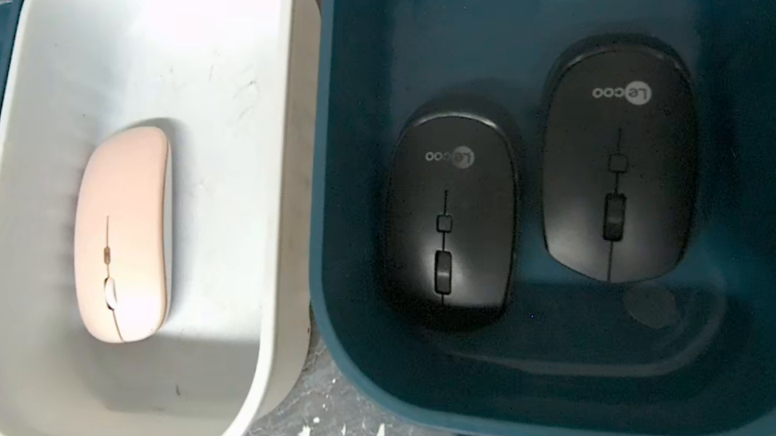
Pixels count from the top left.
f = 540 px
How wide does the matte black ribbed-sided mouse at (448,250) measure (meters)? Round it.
about 0.05m
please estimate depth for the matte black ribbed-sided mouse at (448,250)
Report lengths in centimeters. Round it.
about 22cm
